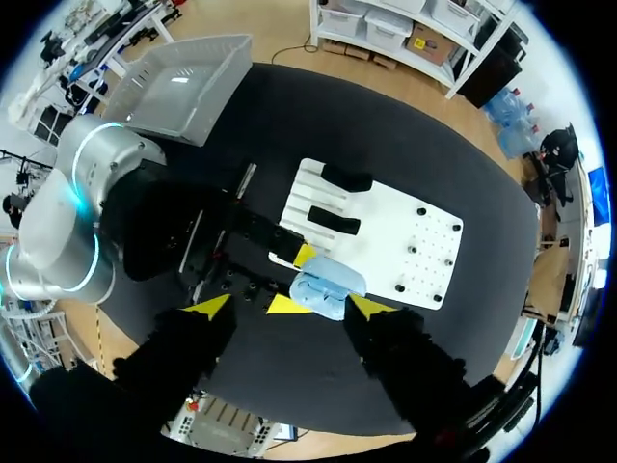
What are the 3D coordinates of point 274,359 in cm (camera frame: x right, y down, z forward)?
(-3.6, 21.7, 27.8)

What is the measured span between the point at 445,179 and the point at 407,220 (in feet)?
0.384

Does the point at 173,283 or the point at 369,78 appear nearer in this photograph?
the point at 173,283

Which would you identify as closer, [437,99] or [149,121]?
[149,121]

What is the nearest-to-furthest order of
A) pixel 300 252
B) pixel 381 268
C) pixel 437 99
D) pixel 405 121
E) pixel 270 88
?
pixel 300 252 < pixel 381 268 < pixel 405 121 < pixel 270 88 < pixel 437 99

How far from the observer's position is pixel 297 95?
0.308m

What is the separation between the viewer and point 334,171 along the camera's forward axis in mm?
260

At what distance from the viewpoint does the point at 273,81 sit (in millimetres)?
314

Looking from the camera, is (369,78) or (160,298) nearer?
(160,298)

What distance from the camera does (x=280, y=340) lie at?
0.918ft

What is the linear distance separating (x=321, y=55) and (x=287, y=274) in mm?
1612

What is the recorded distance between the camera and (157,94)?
1.102ft

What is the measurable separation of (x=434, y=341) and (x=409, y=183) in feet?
0.928

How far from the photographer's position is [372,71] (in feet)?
3.610

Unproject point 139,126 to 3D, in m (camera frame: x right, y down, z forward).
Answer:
(-0.278, -0.174, 0.249)

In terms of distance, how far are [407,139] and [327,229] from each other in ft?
0.691

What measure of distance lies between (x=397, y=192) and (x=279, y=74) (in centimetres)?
30.6

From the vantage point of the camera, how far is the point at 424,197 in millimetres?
279

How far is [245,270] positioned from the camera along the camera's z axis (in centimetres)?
15.7

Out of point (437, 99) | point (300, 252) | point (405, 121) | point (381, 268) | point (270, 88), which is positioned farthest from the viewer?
point (437, 99)

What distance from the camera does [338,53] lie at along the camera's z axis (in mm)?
1130

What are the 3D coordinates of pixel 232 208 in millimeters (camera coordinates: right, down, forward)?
(-46, -12, 142)

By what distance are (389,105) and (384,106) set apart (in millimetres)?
13
